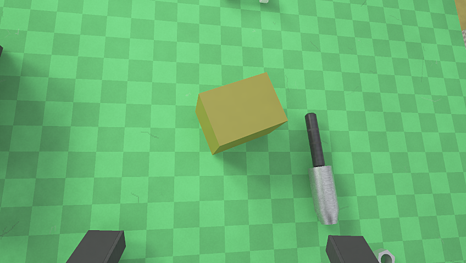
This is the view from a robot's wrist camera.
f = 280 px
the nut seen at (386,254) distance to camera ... 6 in
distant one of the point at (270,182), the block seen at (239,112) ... the point at (270,182)
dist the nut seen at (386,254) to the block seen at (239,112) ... 4 in
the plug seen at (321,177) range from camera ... 6 in
